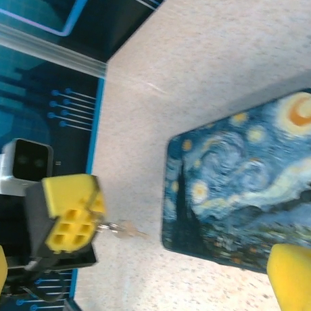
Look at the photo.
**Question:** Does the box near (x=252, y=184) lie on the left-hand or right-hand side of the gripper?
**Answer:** right

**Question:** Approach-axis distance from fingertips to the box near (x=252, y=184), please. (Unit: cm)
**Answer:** 11 cm

